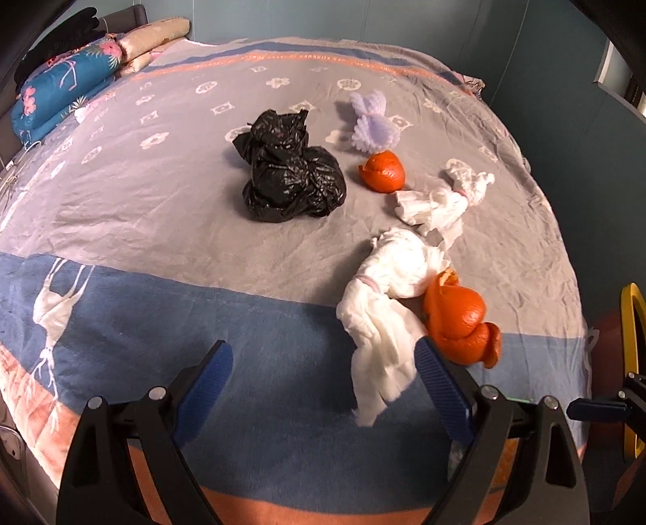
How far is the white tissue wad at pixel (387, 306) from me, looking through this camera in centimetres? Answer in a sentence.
Along the camera's viewing axis, the white tissue wad at pixel (387, 306) is 13.9 centimeters out.
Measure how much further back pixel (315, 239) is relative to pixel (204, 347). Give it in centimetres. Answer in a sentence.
The range offset of pixel (315, 239) beyond pixel (204, 347) is 5.2 centimeters.
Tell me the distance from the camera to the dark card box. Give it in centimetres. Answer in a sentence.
I don't see a dark card box.
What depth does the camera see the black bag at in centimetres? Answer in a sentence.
Looking through the camera, the black bag is about 16.8 centimeters away.
